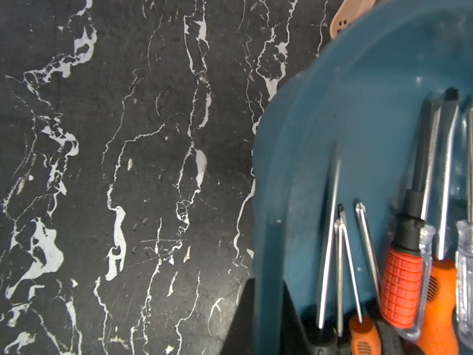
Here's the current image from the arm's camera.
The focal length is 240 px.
The longest measurement of the ribbed orange handle at x=402, y=275 is around 4.2cm.
